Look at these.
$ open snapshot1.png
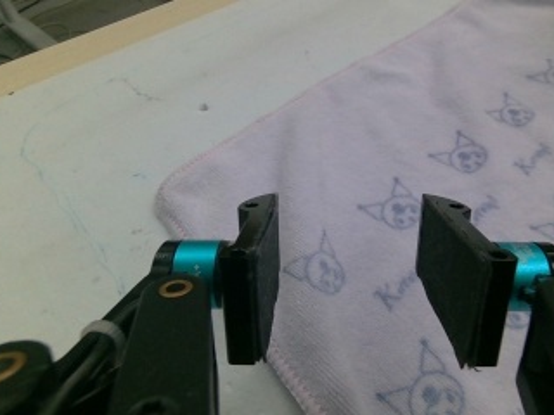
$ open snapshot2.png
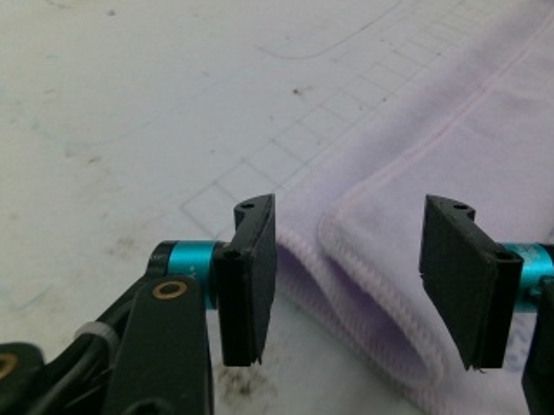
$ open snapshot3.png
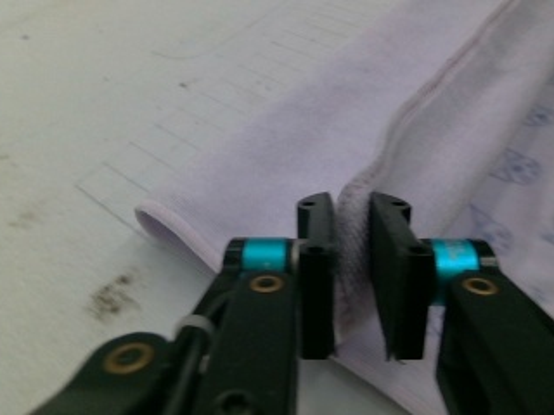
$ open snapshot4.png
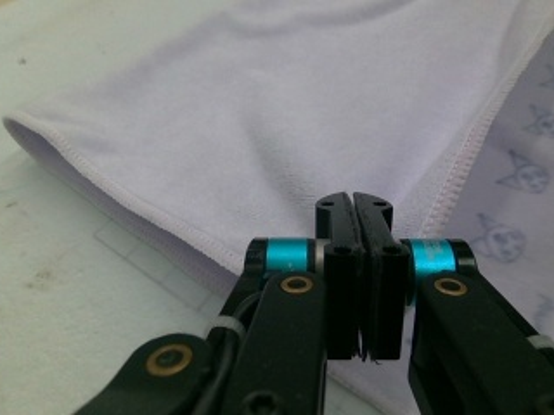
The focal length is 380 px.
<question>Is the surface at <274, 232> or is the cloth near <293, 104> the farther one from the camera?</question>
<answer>cloth near <293, 104></answer>
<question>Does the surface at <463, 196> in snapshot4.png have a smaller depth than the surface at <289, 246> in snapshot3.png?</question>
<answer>No</answer>
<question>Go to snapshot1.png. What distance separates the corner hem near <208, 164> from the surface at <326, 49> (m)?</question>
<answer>0.127</answer>
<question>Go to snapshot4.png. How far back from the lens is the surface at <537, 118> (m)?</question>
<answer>0.226</answer>
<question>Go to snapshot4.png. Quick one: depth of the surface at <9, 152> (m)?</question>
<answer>0.239</answer>
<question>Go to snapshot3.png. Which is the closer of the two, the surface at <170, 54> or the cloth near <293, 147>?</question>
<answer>cloth near <293, 147></answer>
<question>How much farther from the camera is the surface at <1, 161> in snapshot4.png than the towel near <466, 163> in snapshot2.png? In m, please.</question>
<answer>0.057</answer>
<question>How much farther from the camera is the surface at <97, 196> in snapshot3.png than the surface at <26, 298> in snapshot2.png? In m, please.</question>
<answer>0.058</answer>
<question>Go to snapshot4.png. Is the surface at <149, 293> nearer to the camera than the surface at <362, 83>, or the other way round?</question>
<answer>surface at <149, 293></answer>
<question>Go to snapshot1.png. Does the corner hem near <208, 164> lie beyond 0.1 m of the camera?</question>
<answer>Yes</answer>
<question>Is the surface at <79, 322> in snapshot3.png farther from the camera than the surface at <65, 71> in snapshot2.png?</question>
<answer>No</answer>
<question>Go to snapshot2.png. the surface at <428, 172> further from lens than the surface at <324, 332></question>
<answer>Yes</answer>
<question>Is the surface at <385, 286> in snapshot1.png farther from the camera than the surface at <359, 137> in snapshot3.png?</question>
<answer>No</answer>
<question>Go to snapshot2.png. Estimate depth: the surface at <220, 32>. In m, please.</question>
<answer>0.263</answer>
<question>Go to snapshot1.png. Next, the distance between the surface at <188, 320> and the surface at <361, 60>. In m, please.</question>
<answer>0.230</answer>
